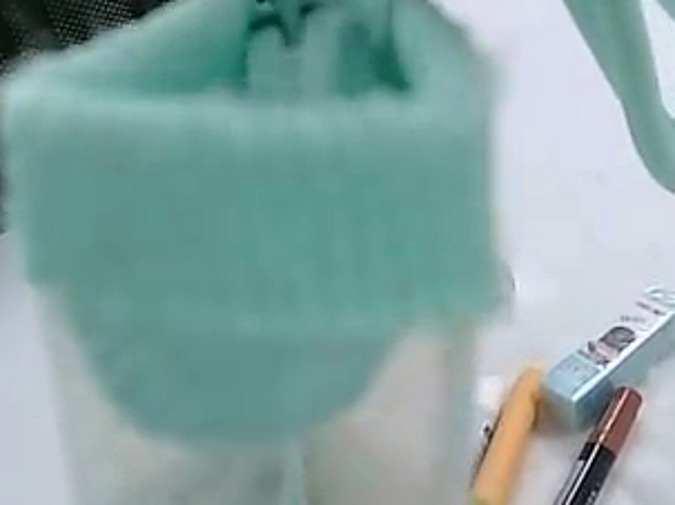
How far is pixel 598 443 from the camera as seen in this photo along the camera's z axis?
1.001 feet

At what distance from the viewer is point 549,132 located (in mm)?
461

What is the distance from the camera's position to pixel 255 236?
0.118m

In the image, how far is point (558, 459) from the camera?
1.046 feet

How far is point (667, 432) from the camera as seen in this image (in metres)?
0.315

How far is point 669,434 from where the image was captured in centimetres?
31.4

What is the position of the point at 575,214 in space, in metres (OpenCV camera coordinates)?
(0.097, -0.015, 0.410)

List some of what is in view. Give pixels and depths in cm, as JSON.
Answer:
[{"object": "red-brown pen", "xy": [591, 477], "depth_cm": 30.0}, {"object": "small tube", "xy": [613, 350], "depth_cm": 33.1}, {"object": "pouch", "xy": [246, 221], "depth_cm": 11.7}, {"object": "orange pencil", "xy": [513, 430], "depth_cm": 32.0}]

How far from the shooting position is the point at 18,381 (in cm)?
43.7

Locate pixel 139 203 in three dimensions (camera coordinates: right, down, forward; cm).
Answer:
(-2.3, -0.6, 11.6)

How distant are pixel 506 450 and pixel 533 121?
204 mm

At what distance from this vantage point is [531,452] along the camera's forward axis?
323mm
